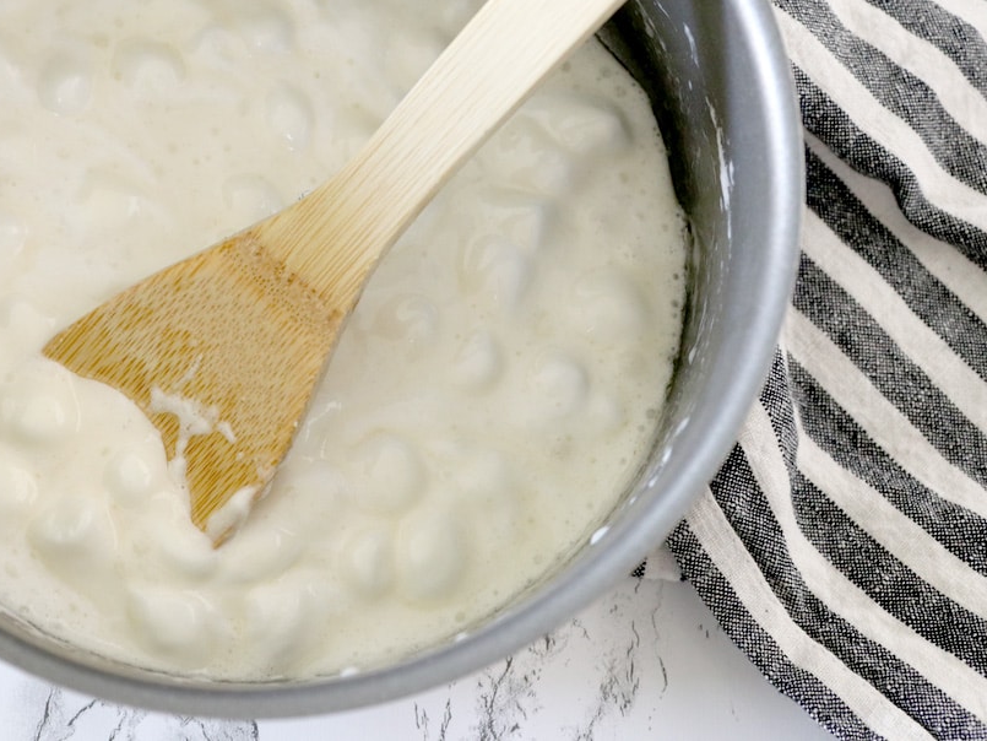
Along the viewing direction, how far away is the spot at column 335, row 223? 44.3 cm.
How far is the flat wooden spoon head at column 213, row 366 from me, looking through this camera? 45.7 cm.
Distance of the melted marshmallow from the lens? 48.1 cm.
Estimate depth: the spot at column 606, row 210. 48.2 cm.
